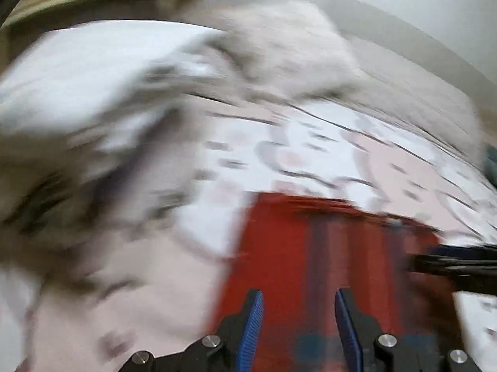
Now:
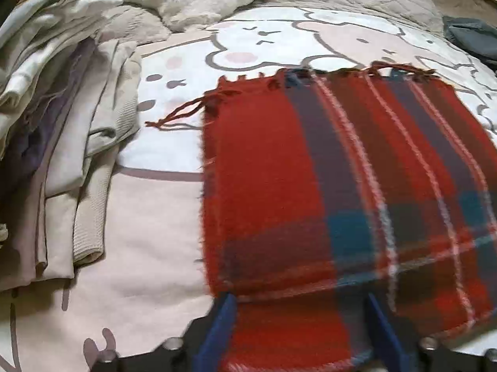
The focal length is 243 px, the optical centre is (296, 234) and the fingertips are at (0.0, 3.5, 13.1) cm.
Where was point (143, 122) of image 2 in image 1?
[198, 192]
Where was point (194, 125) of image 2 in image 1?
[237, 216]
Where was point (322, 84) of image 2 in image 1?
[336, 222]
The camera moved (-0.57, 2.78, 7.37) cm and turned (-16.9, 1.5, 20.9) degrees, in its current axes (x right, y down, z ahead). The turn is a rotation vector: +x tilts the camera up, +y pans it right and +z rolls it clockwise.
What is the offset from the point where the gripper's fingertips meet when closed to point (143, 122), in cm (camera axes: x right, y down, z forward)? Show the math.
Match in image 1: (198, 192)
Lens distortion: too large to triangulate
Estimated depth ~ 19.1 cm
Right of the camera ~ -15.5 cm
Down from the camera ~ -11.4 cm
From the fingertips = (right, down, depth) - fingertips = (-15.5, -11.4, 19.1) - (0.0, 3.5, 13.1) = (-15.5, -14.9, 6.0) cm
Between the fingers? no
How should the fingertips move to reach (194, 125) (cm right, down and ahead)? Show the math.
Match in image 1: (237, 216)
Lens distortion: too large to triangulate
Estimated depth ~ 19.1 cm
Right of the camera ~ -9.3 cm
Down from the camera ~ -9.9 cm
From the fingertips = (right, down, depth) - fingertips = (-9.3, -9.9, 19.1) - (0.0, 3.5, 13.1) = (-9.3, -13.4, 6.0) cm
Between the fingers? no
